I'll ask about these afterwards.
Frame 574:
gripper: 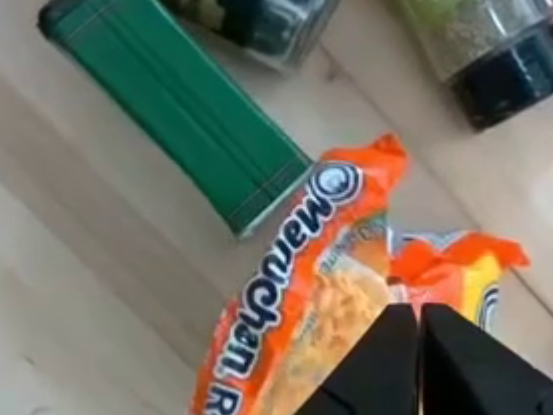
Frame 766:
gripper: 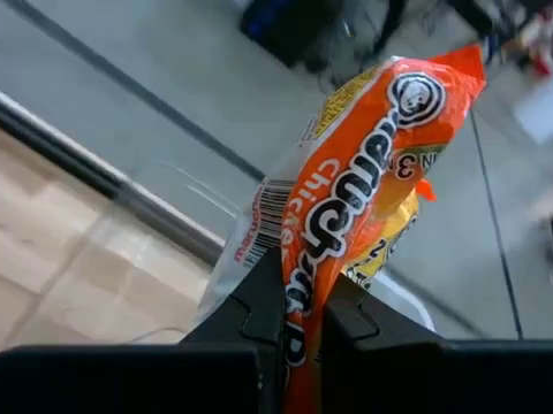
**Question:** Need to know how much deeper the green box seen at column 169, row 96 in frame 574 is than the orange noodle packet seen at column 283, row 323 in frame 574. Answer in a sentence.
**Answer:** Seen from the camera, the green box seen at column 169, row 96 in frame 574 lies further off than the orange noodle packet seen at column 283, row 323 in frame 574 by about 48 millimeters.

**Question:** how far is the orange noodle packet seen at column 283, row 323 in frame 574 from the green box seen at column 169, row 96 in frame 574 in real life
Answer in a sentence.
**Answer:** distance from the green box seen at column 169, row 96 in frame 574 to the orange noodle packet seen at column 283, row 323 in frame 574 is roughly 78 millimeters

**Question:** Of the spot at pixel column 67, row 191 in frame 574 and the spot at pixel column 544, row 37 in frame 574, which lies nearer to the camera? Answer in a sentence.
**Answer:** Out of the spot at pixel column 67, row 191 in frame 574 and the spot at pixel column 544, row 37 in frame 574, closest to the camera is the spot at pixel column 544, row 37 in frame 574.

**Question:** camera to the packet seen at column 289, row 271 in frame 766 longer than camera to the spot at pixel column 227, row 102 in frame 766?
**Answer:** No

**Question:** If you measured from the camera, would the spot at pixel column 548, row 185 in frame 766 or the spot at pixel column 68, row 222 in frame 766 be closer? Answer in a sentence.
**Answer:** Of the spot at pixel column 548, row 185 in frame 766 and the spot at pixel column 68, row 222 in frame 766, nearest the camera position is the spot at pixel column 68, row 222 in frame 766.

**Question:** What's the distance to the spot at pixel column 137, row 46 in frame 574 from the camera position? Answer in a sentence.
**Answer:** The spot at pixel column 137, row 46 in frame 574 lies at roughly 184 millimeters from the camera.

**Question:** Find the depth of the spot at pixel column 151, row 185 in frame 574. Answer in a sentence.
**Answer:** The camera sees the spot at pixel column 151, row 185 in frame 574 at a depth of 240 millimeters.

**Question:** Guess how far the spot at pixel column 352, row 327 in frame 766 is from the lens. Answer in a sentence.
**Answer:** The depth of the spot at pixel column 352, row 327 in frame 766 is 63 millimeters.

